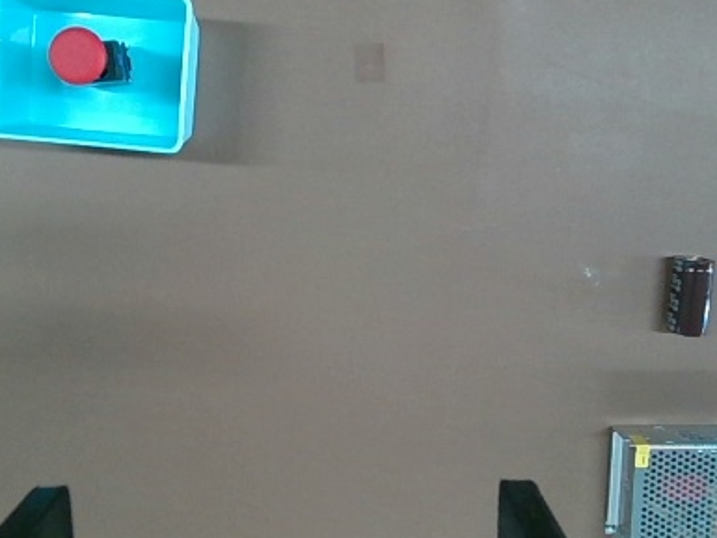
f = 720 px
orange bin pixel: Not in this picture
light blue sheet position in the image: Not in this picture
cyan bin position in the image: (84, 136)
